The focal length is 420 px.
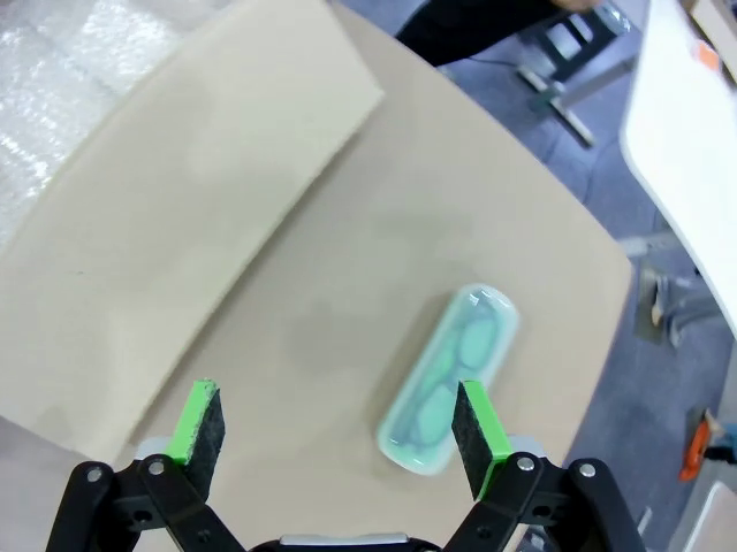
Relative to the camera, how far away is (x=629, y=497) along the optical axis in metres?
1.628

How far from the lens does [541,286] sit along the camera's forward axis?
1.265 feet

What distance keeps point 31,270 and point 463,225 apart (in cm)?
32.7

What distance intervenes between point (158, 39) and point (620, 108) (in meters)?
2.385

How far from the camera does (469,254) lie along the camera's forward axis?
35.9 centimetres

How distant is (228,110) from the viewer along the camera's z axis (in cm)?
22.8

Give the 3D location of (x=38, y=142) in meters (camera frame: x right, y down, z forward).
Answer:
(-0.255, -0.109, 0.235)

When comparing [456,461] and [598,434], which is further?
[598,434]

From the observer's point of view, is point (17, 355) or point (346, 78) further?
point (346, 78)

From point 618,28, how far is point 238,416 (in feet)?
6.662

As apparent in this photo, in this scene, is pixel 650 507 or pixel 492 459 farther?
pixel 650 507

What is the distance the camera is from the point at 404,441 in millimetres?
303

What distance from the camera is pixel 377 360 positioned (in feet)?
1.053

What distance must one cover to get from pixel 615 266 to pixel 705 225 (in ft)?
1.083

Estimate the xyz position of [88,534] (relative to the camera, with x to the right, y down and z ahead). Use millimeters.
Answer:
(-60, 53, 62)

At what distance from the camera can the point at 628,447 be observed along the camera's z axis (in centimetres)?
163.3

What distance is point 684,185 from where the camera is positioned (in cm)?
54.1

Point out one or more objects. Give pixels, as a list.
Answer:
- mint case [448,380]
